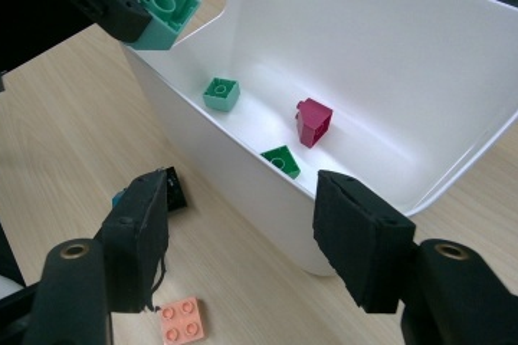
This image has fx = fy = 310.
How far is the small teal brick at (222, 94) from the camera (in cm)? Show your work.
True size ≈ 3.8 cm
Edges: (206, 90), (238, 98)
Apparent size = sqrt((238 - 206)^2 + (98 - 90)^2) = 33 px
Depth = focal length * true size / apparent size = 310 * 3.8 / 33 = 35.7 cm
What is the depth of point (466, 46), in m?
0.215
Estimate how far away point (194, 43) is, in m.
0.326
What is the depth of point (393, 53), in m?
0.262
